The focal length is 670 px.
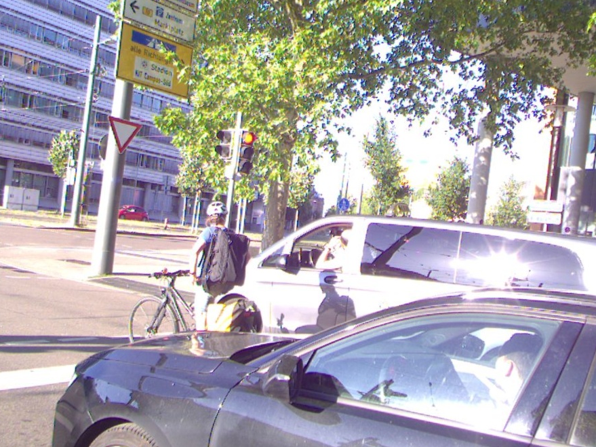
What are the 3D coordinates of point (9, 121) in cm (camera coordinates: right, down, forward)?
(-2738, -926, 6491)

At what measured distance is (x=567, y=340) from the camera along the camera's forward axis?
2021 millimetres

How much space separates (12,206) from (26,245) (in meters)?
27.4

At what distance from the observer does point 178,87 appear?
15.8 m

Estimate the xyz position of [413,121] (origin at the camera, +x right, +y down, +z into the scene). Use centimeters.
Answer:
(359, -304, 2070)

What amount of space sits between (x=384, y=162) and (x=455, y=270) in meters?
31.8

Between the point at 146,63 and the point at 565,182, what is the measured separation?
3115 centimetres

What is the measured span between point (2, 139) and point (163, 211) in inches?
760

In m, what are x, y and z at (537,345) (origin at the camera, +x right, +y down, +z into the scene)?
(0.86, 0.42, 2.37)

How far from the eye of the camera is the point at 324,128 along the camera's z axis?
15253 millimetres

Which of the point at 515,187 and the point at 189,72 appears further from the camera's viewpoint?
the point at 515,187

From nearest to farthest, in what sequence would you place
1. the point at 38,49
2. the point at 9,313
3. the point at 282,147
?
the point at 9,313 → the point at 282,147 → the point at 38,49

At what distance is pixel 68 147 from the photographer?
48.7 meters

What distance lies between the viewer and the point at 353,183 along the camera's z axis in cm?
5318

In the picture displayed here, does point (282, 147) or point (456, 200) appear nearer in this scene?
point (282, 147)

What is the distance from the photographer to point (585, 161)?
34.6m

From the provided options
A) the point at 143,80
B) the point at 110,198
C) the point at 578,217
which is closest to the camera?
the point at 143,80

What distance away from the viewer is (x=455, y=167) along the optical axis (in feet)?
149

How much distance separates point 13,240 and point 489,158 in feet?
65.9

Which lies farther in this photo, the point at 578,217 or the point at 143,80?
the point at 578,217

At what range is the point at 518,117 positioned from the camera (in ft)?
73.5

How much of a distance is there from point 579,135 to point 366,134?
38.2 ft

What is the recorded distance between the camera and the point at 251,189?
15944 millimetres
